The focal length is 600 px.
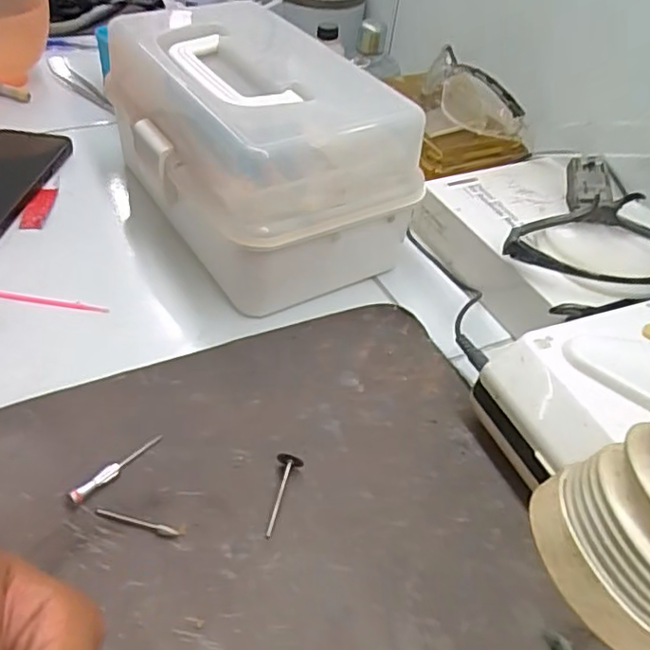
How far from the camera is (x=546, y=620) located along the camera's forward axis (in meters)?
0.292

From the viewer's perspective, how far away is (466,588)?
29.7cm

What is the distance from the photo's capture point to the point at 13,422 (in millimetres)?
329

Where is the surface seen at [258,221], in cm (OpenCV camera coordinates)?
(-4.1, -6.3, 36.0)

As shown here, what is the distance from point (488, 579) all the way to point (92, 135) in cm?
54.4

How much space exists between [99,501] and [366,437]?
0.153 m

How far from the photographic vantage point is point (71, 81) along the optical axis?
0.635m

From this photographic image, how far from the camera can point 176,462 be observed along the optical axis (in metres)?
0.330

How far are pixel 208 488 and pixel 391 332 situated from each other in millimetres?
168

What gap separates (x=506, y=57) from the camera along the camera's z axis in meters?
1.155

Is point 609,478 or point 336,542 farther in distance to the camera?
point 336,542

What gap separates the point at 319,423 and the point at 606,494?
0.643 ft

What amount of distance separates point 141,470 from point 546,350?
0.746 ft

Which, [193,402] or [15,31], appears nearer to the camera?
[193,402]

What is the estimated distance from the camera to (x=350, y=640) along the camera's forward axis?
0.903ft

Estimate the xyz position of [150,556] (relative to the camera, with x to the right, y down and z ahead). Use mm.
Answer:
(-86, 114, 291)

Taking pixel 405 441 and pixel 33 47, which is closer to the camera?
pixel 405 441

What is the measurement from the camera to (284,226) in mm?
369

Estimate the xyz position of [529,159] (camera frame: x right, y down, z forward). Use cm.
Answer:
(17.2, -14.0, 52.0)

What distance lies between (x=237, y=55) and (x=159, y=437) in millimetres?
294

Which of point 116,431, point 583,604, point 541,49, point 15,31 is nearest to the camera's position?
point 583,604

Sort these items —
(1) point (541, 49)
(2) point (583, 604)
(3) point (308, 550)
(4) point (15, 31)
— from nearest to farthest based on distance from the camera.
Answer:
1. (2) point (583, 604)
2. (3) point (308, 550)
3. (4) point (15, 31)
4. (1) point (541, 49)

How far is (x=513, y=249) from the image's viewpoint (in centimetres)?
40.0
